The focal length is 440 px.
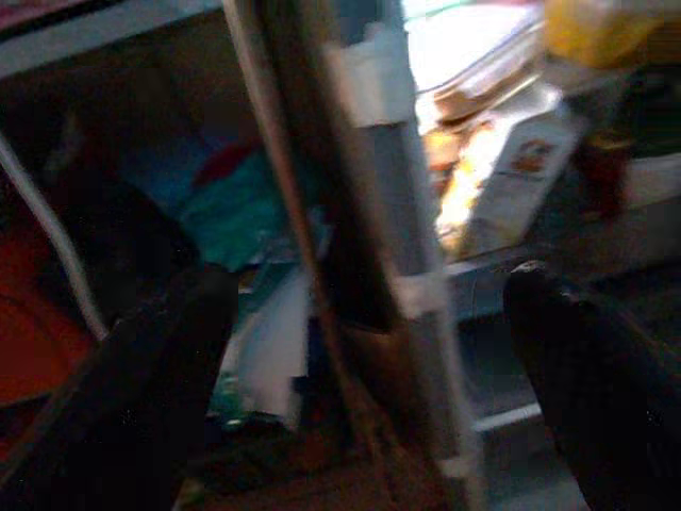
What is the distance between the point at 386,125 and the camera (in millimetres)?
215

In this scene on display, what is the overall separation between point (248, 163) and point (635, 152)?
484 millimetres

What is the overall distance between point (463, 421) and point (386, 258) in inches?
8.93

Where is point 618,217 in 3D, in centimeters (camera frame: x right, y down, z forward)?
(29.7, -3.9, 47.4)

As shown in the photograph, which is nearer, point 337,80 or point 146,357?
point 146,357

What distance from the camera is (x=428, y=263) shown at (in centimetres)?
28.0

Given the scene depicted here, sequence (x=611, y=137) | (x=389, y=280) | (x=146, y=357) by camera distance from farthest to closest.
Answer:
(x=611, y=137) > (x=389, y=280) > (x=146, y=357)

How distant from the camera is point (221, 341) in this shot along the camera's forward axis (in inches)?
3.59

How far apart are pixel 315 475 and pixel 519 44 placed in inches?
30.92

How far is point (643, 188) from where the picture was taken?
0.463 meters

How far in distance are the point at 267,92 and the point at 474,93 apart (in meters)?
0.182

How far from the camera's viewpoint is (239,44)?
1.115ft

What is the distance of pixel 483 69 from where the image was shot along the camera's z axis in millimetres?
379

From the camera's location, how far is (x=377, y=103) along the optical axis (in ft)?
0.681

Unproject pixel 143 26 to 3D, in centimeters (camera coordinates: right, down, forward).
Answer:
(-15.2, -17.0, 32.4)

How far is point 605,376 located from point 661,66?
0.499 metres

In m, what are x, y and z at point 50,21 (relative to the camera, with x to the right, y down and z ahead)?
(-0.220, -0.173, 0.324)

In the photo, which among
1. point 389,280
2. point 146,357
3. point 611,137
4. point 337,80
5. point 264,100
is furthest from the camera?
point 611,137

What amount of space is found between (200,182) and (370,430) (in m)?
0.485

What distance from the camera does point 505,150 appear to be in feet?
1.326

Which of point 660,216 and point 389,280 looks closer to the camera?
point 389,280

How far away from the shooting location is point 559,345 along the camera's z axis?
77 mm

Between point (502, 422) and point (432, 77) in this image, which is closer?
point (432, 77)
